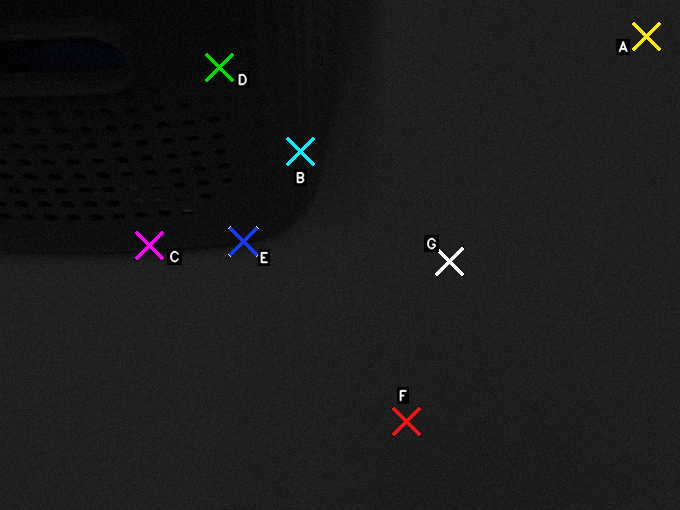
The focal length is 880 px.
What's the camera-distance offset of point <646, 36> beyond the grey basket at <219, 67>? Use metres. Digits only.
0.191
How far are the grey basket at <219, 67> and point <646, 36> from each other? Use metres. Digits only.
0.303
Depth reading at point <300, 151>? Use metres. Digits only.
0.403
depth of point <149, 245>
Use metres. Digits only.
0.429
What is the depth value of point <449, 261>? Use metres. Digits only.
0.432
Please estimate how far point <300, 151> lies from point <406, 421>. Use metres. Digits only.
0.127
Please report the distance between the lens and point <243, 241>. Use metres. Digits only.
0.435
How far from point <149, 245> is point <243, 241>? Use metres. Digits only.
0.045
